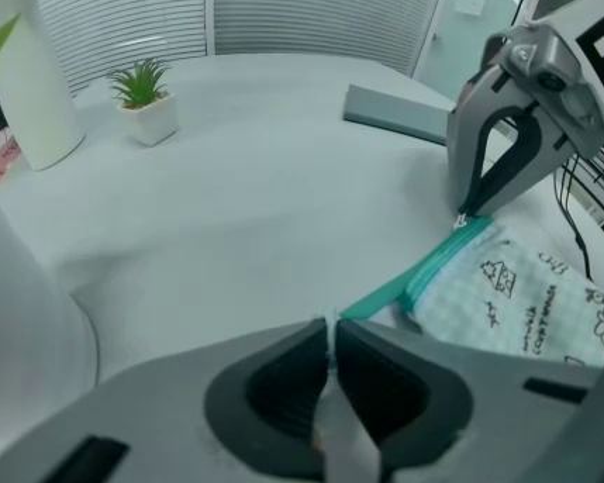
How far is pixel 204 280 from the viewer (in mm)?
125

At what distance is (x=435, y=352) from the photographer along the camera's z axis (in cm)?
6.1

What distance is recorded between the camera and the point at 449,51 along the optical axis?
4.012 feet

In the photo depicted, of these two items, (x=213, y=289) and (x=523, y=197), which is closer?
(x=213, y=289)

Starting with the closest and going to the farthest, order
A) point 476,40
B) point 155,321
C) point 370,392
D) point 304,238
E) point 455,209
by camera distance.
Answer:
1. point 370,392
2. point 155,321
3. point 304,238
4. point 455,209
5. point 476,40

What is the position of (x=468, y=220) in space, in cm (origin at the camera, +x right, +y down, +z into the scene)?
(13.6, -1.4, 14.2)

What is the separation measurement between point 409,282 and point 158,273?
0.157 m

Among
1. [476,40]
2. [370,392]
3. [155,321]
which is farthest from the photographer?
[476,40]

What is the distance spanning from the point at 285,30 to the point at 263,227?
0.998m

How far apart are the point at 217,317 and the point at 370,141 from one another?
0.238 m

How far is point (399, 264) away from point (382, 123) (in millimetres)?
216

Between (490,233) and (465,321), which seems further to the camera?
(490,233)

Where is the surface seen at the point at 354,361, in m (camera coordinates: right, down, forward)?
(0.023, 0.058, 0.094)

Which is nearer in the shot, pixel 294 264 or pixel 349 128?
pixel 294 264

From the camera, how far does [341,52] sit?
77.9cm

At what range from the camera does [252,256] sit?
0.136 metres

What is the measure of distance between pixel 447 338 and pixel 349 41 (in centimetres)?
119.6

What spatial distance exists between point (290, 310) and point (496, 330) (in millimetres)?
118

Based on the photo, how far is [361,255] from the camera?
0.457ft

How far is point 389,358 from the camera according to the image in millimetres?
65

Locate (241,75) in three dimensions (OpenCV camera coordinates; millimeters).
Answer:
(-141, -346, 370)

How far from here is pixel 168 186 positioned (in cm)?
16.8

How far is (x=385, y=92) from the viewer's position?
36.8cm
